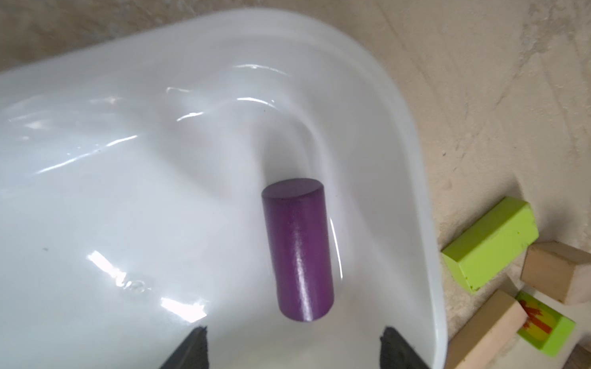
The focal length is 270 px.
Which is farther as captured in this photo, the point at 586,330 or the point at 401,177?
the point at 586,330

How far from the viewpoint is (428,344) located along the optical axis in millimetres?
105

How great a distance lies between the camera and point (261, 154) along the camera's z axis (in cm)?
13.4

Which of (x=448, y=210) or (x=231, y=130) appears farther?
(x=448, y=210)

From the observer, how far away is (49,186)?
0.11 metres

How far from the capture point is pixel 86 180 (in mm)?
117

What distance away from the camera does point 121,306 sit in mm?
133

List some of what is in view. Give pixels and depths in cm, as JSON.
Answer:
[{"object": "storage bin", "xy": [92, 205], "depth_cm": 12.0}]

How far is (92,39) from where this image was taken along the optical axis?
10.8 centimetres

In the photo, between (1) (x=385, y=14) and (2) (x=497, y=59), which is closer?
(1) (x=385, y=14)

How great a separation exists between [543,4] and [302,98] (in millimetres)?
156

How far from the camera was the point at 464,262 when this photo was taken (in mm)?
167

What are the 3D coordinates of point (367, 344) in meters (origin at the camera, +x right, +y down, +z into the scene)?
(0.038, 0.079, 0.140)

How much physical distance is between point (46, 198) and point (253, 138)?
0.300ft

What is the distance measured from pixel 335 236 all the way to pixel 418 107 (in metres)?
0.08

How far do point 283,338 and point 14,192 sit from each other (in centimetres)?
14.8

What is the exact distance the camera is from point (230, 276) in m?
0.14

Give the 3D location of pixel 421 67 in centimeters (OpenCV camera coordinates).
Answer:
(6.9, -6.0, 14.7)
